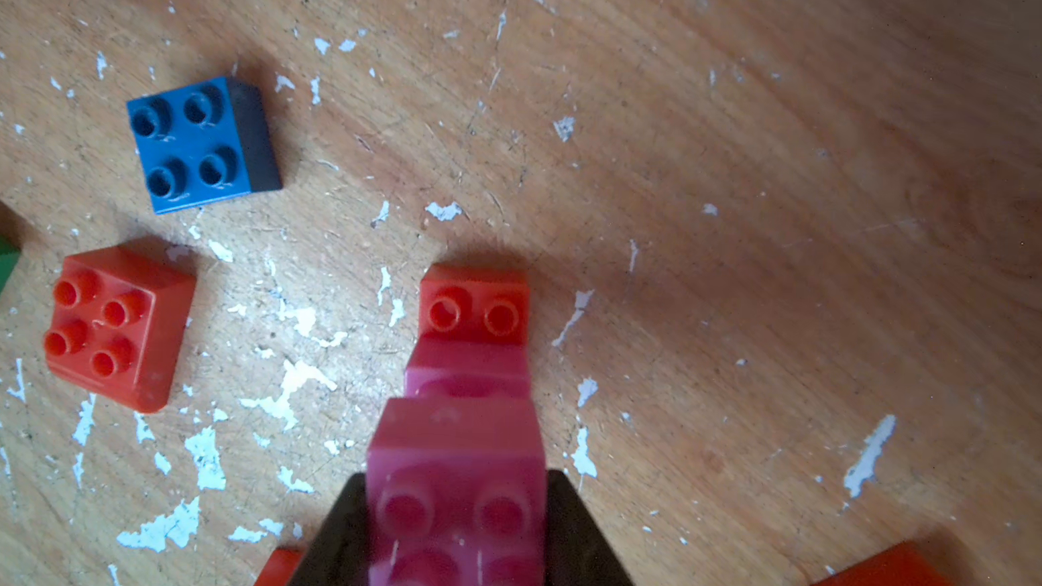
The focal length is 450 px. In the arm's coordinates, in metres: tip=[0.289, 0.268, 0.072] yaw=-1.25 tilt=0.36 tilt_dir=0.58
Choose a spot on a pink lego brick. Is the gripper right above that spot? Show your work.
Pink lego brick: at (455, 452)
Where the gripper would land: (460, 497)
Error right in the image ≈ 0.001 m
Error up in the image ≈ 0.022 m
Image right, in the arm's axes = (cos(yaw), sin(yaw)) = (cos(-1.25), sin(-1.25)) = (0.315, -0.949)
Image up, in the arm's axes = (-sin(yaw), cos(yaw)) = (0.949, 0.315)
Move = error right × image right + error up × image up = 0.001 × (0.315, -0.949) + 0.022 × (0.949, 0.315) = (0.021, 0.006) m
New position = tip + move = (0.289, 0.268) + (0.021, 0.006) = (0.310, 0.274) m
Length of the move = √(0.021² + 0.006²) = 0.022 m
Lined up (within 0.02 m)? 0.022 ≥ 0.02, so no
